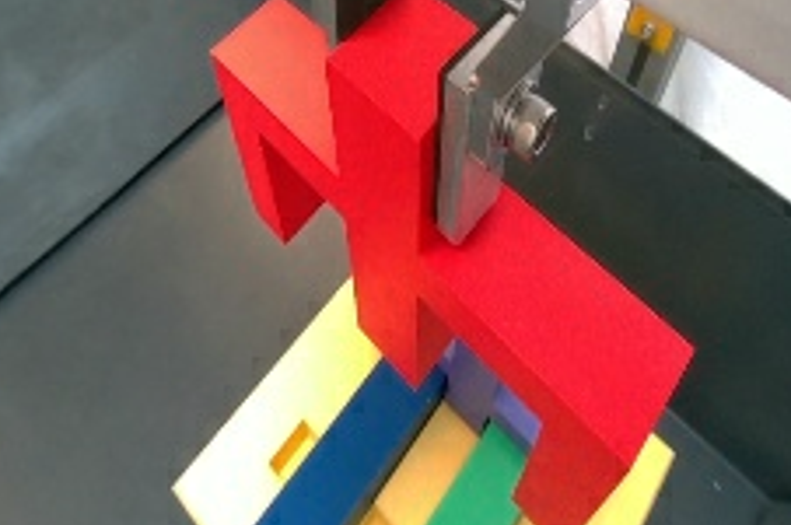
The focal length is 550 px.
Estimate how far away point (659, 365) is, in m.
0.13
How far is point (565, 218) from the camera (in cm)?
44.0
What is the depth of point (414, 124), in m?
0.12
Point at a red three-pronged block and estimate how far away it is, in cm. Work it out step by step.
Pixel: (351, 127)
Opposite edges: (263, 5), (644, 435)
Apparent size = √((644 - 263)² + (435 - 5)²) = 575 px
True size ≈ 16.0 cm
Distance = focal length × true size / apparent size = 550 × 16.0 / 575 = 15.3 cm
